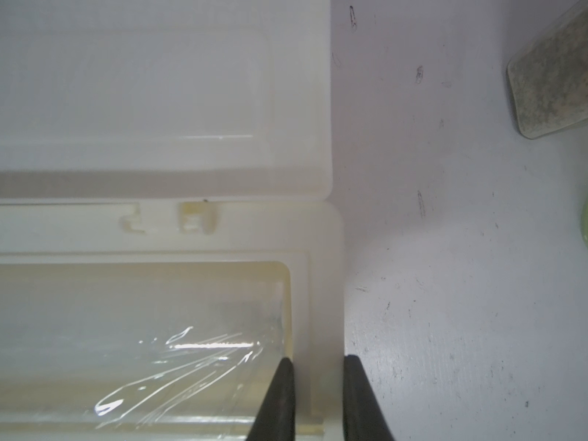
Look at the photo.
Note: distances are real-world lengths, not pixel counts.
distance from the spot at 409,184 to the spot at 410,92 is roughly 0.06m
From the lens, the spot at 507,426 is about 0.17m away.
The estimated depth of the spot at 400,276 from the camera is 0.17m.
